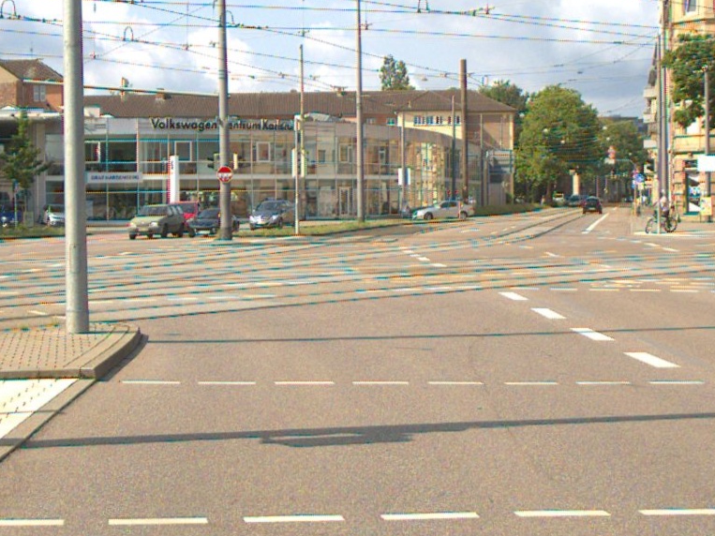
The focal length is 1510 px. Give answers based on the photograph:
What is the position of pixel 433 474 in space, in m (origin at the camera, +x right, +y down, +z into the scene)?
(0.44, 1.15, 8.95)

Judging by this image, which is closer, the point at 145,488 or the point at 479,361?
the point at 145,488

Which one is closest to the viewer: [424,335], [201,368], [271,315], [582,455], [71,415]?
[582,455]

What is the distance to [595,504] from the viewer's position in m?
8.17

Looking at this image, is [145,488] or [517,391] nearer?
[145,488]

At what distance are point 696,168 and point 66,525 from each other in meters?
74.5

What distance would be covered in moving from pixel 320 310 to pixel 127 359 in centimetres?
713

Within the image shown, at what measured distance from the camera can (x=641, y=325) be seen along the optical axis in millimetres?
20159

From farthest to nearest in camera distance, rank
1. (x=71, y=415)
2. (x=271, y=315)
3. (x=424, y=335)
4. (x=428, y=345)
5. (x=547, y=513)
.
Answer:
(x=271, y=315) → (x=424, y=335) → (x=428, y=345) → (x=71, y=415) → (x=547, y=513)

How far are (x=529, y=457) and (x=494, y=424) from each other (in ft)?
4.98

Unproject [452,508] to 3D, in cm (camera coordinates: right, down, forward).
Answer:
(49, 119, 793)

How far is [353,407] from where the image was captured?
11.9m

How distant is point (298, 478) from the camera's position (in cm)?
881

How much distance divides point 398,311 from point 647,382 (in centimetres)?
792

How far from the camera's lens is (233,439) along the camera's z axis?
33.7 ft

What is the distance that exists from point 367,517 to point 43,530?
1.64 m

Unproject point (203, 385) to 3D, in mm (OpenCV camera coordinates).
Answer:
(-1342, 975, 13176)

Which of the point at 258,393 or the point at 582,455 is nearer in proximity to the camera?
the point at 582,455

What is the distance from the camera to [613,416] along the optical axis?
11.7 m

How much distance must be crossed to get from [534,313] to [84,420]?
11843mm

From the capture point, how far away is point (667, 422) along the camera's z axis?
11.4 m

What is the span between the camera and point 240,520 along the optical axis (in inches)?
293

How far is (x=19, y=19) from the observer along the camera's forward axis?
32.2m
